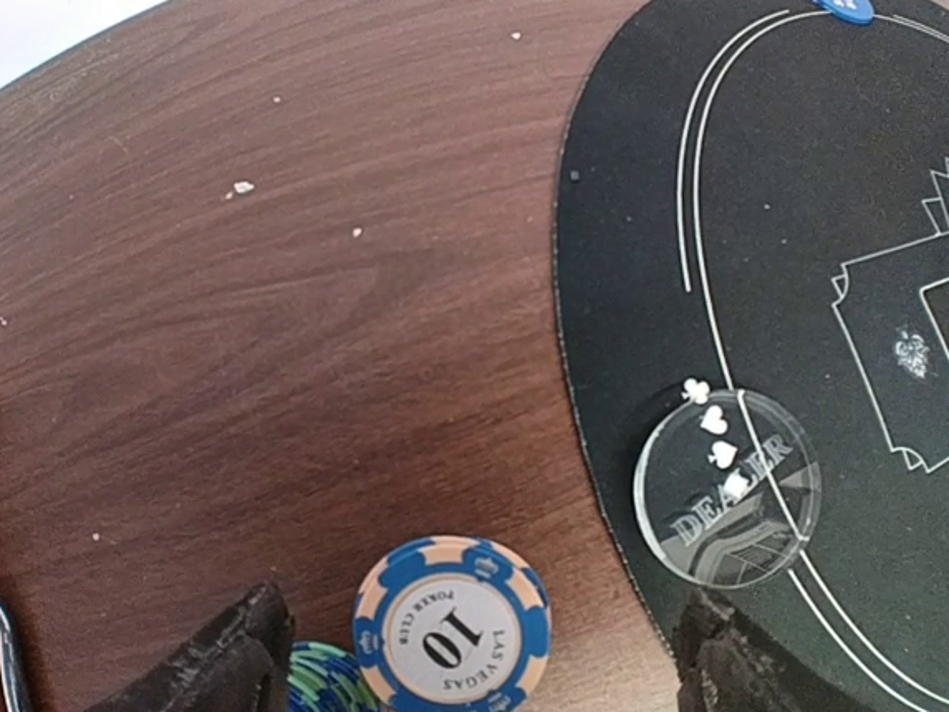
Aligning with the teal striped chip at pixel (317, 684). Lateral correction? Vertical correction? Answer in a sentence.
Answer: Go 4.1 centimeters to the left and 4.0 centimeters down.
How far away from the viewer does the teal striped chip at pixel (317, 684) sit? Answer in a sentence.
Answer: I'd estimate 11.5 centimeters.
